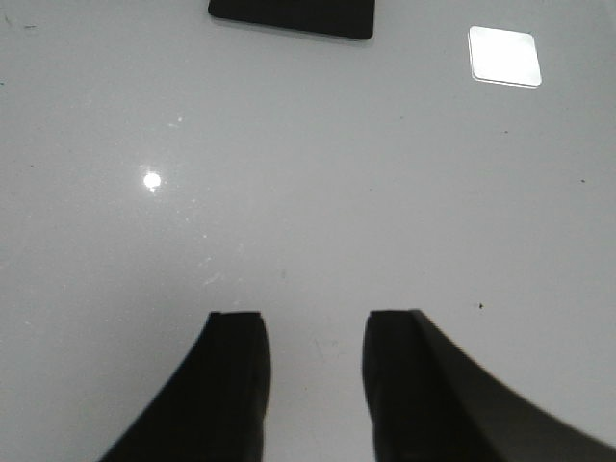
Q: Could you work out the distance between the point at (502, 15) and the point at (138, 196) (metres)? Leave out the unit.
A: 0.421
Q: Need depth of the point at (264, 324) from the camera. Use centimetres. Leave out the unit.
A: 11.4
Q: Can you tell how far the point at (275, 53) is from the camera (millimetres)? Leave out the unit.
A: 454
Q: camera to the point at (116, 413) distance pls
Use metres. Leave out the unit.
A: 0.302
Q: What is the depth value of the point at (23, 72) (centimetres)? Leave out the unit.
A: 41.4
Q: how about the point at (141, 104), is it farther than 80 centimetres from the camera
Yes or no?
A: No
